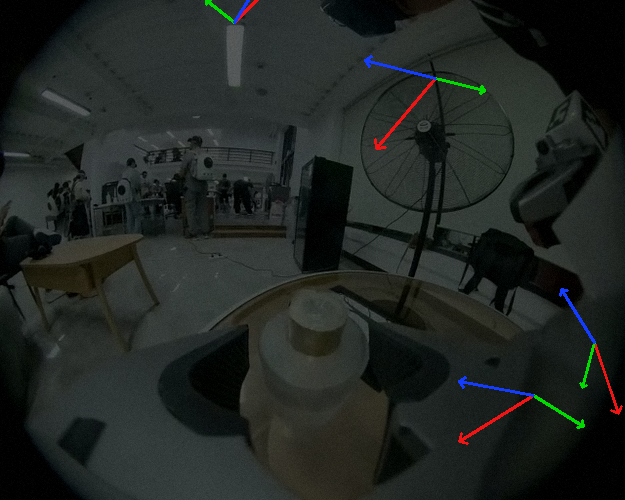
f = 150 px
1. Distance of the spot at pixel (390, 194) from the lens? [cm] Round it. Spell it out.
Seventy-seven centimetres
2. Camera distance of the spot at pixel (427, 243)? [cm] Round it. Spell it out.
One hundred twenty-seven centimetres
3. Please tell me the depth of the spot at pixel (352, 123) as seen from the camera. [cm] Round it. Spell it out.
One hundred ninety-six centimetres
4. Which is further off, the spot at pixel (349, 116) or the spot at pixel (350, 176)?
The spot at pixel (349, 116)
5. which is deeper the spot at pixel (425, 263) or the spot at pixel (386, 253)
The spot at pixel (386, 253)
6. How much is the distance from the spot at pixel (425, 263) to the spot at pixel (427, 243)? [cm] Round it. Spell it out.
Twenty-five centimetres
